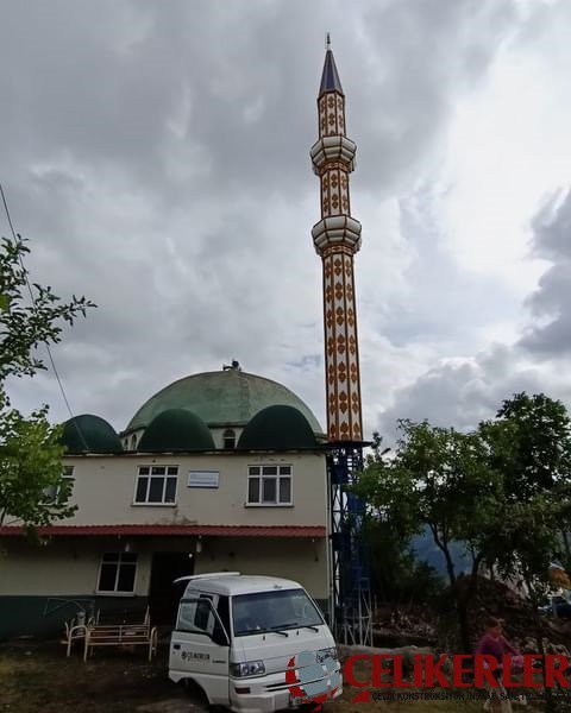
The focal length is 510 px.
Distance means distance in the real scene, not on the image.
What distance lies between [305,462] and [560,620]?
13.0 meters

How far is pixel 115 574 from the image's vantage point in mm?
16031

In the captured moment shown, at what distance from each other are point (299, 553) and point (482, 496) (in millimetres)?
6378

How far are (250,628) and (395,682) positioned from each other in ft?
12.3

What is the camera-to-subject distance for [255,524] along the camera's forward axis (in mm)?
16000

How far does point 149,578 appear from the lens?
15953mm

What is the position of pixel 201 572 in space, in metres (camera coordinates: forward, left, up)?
(15.80, 2.62, -6.74)

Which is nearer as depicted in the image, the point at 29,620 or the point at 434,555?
the point at 29,620

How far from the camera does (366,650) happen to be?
38.4 ft

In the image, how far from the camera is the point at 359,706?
26.7 ft

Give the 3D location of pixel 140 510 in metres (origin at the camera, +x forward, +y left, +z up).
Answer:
(16.55, 4.73, -5.04)

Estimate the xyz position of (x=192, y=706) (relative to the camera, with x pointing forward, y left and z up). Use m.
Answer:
(8.00, 1.48, -5.54)

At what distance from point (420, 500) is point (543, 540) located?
2.96m

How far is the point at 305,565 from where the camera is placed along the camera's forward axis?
611 inches

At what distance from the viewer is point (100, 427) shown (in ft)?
65.3

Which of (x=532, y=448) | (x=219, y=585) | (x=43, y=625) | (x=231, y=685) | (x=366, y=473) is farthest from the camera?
(x=532, y=448)

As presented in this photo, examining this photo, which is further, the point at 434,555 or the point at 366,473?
the point at 434,555

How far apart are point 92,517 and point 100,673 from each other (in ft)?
20.6

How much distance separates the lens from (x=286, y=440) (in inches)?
688

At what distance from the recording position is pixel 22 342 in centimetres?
819

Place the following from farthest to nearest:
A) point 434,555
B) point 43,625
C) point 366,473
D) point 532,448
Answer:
point 434,555 > point 532,448 > point 43,625 > point 366,473

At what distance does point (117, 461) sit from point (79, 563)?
11.0 feet

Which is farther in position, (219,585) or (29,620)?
(29,620)
